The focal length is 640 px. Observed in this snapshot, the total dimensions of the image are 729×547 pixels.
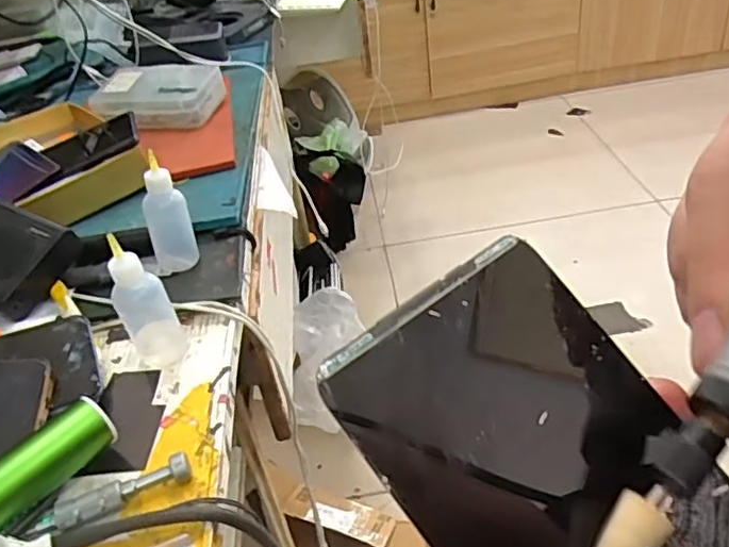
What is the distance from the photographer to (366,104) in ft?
8.477

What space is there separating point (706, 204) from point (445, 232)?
1.873m

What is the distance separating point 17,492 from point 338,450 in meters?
1.031

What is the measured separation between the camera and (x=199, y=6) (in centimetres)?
122.3

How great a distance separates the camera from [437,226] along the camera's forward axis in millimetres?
2048

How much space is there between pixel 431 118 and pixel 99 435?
8.136 feet

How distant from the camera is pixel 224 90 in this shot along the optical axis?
84.3 cm

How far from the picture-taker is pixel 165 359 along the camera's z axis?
46.9cm

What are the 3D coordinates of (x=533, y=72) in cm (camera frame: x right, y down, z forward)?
(73.1, -86.7, 274.9)

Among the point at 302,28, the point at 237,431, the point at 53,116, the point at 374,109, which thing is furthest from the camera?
the point at 374,109

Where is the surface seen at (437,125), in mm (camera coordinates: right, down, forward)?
(308, -622, 2672)

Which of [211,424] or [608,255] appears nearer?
[211,424]

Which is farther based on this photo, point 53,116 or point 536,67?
point 536,67

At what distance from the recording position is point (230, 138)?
73.7cm

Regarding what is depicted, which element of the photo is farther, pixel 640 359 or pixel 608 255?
pixel 608 255

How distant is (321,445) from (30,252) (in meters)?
0.925

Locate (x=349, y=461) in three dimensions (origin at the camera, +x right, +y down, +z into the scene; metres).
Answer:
(-0.031, 0.397, 1.355)

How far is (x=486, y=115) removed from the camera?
273.7 cm

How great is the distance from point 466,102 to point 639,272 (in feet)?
4.282

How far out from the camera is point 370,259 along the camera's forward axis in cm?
193.2

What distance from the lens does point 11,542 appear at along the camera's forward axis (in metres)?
0.340

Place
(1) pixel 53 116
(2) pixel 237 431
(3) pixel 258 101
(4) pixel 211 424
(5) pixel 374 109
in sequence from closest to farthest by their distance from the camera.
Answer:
(4) pixel 211 424
(2) pixel 237 431
(1) pixel 53 116
(3) pixel 258 101
(5) pixel 374 109

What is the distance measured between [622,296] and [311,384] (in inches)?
33.14
